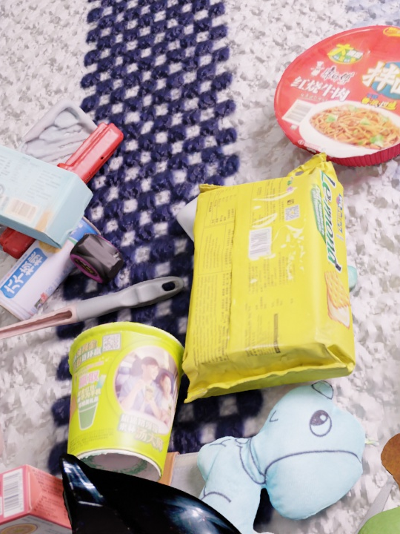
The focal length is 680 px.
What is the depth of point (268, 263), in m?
0.620
